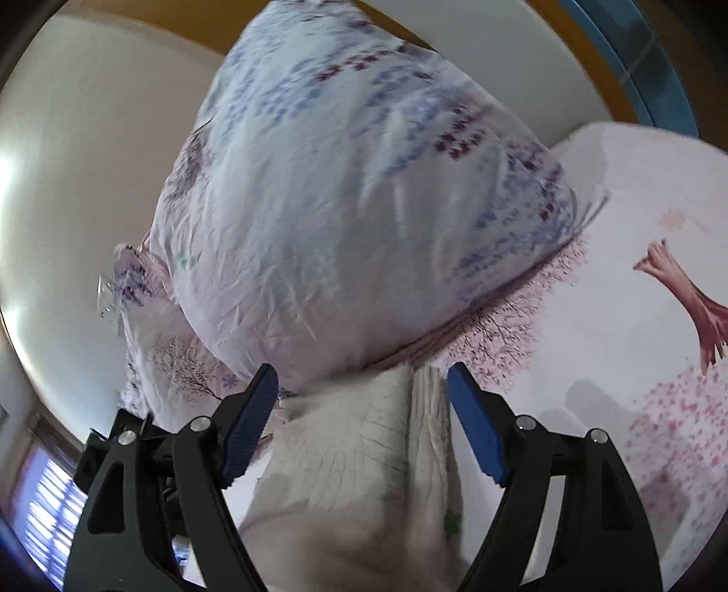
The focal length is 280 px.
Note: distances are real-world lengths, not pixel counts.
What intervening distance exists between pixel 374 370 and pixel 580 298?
0.693ft

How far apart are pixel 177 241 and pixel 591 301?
396mm

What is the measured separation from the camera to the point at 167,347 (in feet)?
1.158

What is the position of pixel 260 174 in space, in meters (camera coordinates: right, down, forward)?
(-0.079, -0.096, 0.191)

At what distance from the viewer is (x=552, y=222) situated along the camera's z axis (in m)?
0.178

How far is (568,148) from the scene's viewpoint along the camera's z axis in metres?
0.215

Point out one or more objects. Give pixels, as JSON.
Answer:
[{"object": "small cream crinkled-fabric garment", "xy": [355, 465]}]

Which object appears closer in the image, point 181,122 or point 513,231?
point 513,231

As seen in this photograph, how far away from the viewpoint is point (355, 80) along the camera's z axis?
152mm

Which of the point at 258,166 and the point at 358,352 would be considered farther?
the point at 358,352

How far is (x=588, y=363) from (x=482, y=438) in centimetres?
11.2

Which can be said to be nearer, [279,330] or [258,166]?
[258,166]

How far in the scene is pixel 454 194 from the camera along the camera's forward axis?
0.175m

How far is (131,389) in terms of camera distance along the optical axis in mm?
443

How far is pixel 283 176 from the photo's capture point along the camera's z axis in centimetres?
18.6

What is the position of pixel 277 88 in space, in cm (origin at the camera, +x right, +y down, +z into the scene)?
(-6.7, -16.5, 16.6)

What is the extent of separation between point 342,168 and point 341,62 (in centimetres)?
8.9

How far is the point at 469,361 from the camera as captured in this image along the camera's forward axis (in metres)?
0.215
